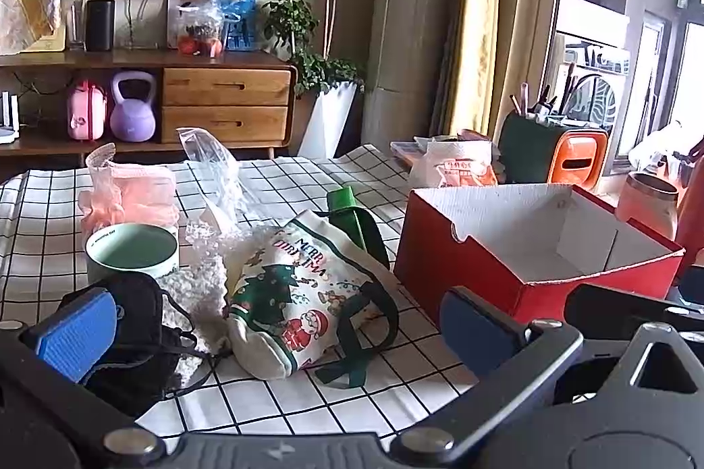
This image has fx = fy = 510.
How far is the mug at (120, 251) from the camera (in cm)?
47.7
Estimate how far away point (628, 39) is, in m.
2.101
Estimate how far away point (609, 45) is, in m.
2.032
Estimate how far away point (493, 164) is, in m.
0.854
